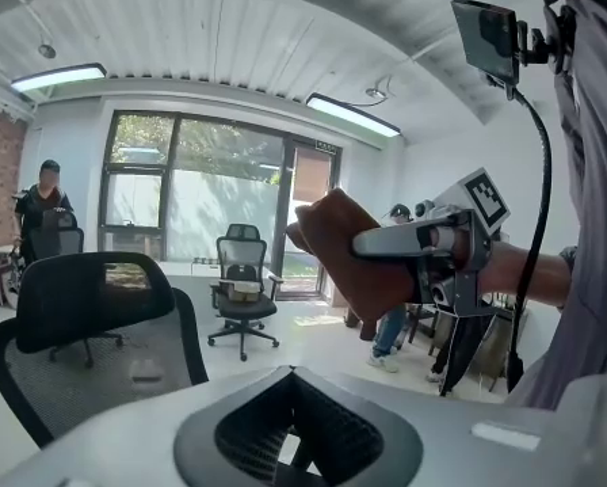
**What's the range from the camera to pixel x=275, y=128? Roughly is fine. Write numbers in words.**
Two hundred ninety-seven centimetres

**Give me the depth of pixel x=163, y=177. Roughly is fine. Write numbers in words.**
Two hundred forty-three centimetres

**In this picture, how far from the camera is pixel x=390, y=202? Roughly is fine. Write numbers in words.**
Three hundred ten centimetres

**How far does the camera sit from pixel x=115, y=323? Roughly is fine. Write numbers in words.**
Thirty-two centimetres

**Which has the larger depth value, pixel x=136, y=225 or pixel x=105, y=281?**
Pixel x=136, y=225

**What's the straight distance from pixel x=390, y=202 over to pixel x=275, y=128? Roughly is fine. Write numbers in words.**
Two hundred eleven centimetres

